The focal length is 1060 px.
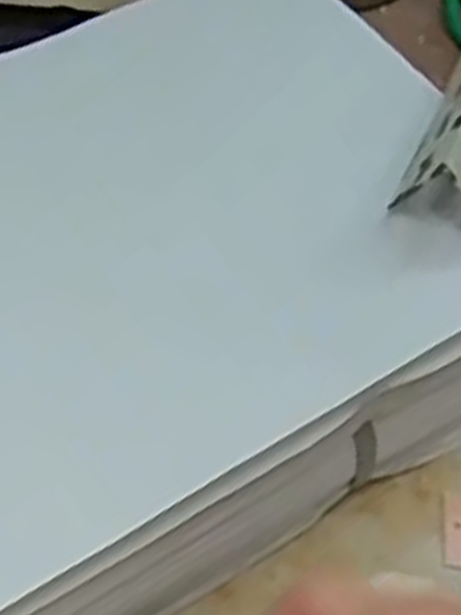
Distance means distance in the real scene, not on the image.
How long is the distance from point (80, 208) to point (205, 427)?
0.126 metres

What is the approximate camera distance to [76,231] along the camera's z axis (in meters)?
0.536

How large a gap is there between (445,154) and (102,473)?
0.754 ft

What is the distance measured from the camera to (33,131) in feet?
1.743

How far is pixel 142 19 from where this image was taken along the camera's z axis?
52.5 cm

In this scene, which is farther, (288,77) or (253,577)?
(288,77)

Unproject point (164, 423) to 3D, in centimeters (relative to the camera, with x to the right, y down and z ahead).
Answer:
(-3.3, 5.9, 53.5)

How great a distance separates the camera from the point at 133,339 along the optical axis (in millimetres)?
537

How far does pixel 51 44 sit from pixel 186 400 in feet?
0.613

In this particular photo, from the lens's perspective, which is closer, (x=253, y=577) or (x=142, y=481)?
(x=253, y=577)

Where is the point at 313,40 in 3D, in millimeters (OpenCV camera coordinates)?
(43, -139, 555)

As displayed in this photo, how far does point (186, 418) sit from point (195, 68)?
173 mm

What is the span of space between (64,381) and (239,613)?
0.157 meters

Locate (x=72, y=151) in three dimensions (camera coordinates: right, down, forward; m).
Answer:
(-0.078, -0.077, 0.530)

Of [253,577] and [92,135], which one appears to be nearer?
[253,577]

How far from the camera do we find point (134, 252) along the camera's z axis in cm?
53.3

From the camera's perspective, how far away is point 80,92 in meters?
0.525

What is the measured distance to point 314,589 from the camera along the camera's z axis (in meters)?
0.370

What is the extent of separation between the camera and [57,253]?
537mm

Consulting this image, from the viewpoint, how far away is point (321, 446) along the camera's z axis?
44.4 centimetres

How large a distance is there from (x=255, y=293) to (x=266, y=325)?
0.054ft
